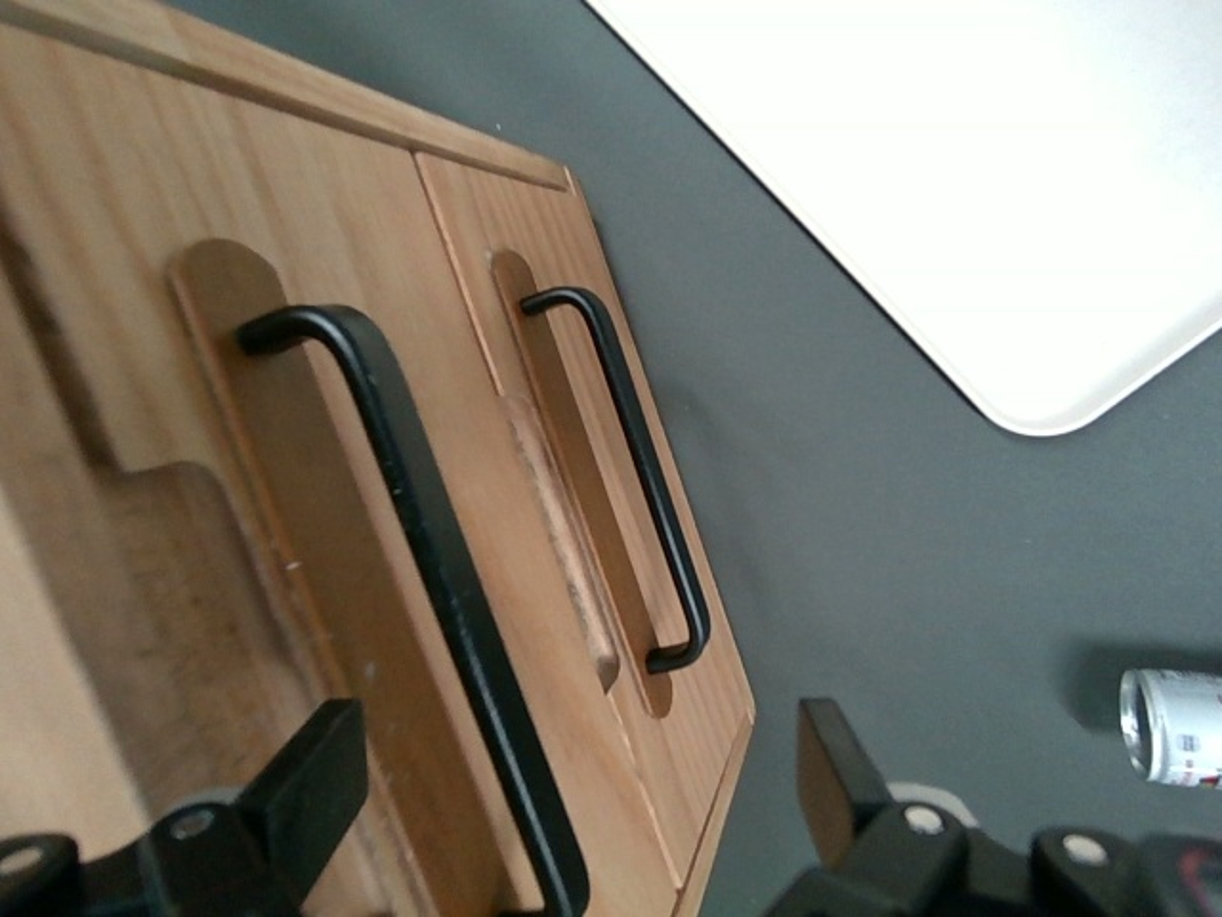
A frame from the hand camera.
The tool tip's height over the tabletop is 28 centimeters.
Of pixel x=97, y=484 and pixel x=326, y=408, pixel x=97, y=484 is higher.
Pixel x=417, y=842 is 29 centimeters above the tabletop.
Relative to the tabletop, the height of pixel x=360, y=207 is 22 centimeters.
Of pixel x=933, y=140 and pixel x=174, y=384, pixel x=933, y=140 is lower.
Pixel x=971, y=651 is 0 centimeters above the tabletop.
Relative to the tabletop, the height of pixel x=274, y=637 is 30 centimeters.
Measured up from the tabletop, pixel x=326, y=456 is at 27 centimeters.
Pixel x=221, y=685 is 32 centimeters above the tabletop.
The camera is 41 centimeters above the tabletop.
